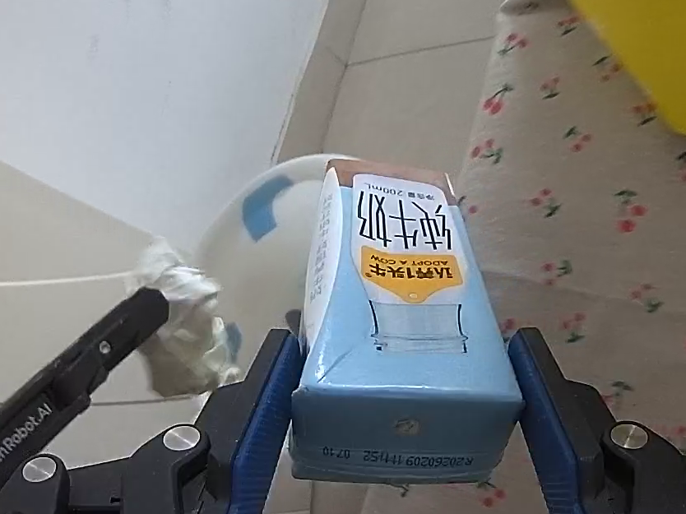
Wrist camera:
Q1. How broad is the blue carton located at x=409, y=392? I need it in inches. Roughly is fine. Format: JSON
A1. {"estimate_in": 2}

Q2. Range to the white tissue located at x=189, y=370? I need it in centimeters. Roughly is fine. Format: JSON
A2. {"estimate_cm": 20}

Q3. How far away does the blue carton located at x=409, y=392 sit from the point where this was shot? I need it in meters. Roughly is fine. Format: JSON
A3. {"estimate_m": 0.09}

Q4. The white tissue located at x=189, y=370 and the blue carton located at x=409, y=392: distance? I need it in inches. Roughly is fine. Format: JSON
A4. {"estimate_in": 6}

